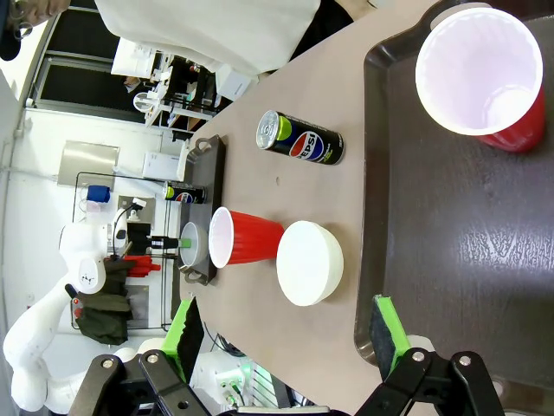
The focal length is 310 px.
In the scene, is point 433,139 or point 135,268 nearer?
point 433,139

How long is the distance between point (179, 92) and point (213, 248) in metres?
2.956

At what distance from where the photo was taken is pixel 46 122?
3793 millimetres

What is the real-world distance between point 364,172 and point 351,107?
0.119m

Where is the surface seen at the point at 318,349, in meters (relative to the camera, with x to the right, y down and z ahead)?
(0.054, 0.198, 0.433)

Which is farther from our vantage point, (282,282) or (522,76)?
(282,282)

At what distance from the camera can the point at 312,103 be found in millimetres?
491

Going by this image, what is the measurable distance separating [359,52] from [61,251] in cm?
76.4

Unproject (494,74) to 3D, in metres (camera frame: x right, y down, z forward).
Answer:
(0.183, -0.121, 0.207)

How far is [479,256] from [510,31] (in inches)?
7.75

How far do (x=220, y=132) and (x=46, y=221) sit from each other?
4.383 metres

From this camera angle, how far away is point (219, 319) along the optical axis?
2.444 feet

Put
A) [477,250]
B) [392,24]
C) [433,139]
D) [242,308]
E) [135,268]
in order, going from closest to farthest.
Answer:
1. [477,250]
2. [433,139]
3. [392,24]
4. [242,308]
5. [135,268]

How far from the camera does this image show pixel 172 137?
476.0cm

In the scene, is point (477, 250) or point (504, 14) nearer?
point (504, 14)

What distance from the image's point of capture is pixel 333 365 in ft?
1.322

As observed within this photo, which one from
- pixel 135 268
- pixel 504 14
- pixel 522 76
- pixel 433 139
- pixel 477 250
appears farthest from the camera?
pixel 135 268

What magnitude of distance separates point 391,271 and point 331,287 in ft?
0.258

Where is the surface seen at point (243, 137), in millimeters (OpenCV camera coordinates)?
(-86, -177, 699)

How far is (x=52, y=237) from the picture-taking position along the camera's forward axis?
12.274 feet

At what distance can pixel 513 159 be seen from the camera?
0.226 metres

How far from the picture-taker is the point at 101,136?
13.888ft

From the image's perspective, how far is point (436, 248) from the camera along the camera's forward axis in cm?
29.3
